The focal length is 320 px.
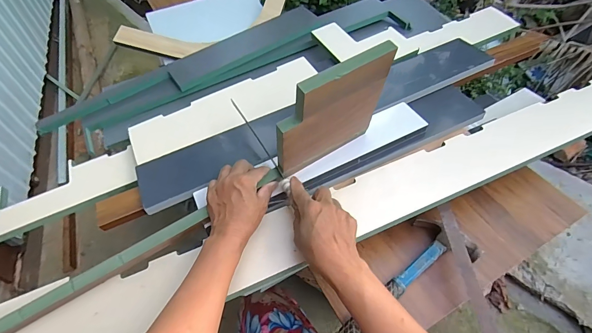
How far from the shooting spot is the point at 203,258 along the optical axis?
0.388 metres

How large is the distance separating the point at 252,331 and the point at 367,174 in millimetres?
330

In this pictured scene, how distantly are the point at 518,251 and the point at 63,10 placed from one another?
86.99 inches

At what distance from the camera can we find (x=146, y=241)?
1.448ft

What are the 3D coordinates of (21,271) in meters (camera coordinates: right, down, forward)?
(-0.877, 0.336, 1.035)

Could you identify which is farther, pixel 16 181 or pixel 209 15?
pixel 16 181

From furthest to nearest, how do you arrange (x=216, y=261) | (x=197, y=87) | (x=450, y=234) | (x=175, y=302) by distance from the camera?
(x=197, y=87) → (x=450, y=234) → (x=216, y=261) → (x=175, y=302)

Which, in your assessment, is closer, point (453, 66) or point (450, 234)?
point (450, 234)

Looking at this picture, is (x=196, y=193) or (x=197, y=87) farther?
(x=197, y=87)

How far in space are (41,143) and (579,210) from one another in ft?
5.315

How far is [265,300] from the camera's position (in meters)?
0.584

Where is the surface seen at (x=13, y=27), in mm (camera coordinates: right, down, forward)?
(-1123, -552, 1285)

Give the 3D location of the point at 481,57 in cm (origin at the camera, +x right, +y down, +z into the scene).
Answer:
(36.6, -21.6, 63.9)

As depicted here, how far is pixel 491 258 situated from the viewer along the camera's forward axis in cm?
50.4

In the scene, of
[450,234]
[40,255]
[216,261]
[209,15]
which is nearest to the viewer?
[216,261]

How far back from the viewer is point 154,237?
1.454ft

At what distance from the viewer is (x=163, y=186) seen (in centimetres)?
52.2

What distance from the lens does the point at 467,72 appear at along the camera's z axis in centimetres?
61.5

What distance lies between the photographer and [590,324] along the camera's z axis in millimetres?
907

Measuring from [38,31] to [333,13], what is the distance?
1441 mm

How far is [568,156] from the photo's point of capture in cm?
124.9

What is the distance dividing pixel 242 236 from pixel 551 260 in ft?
3.551

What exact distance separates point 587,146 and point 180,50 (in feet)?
4.862
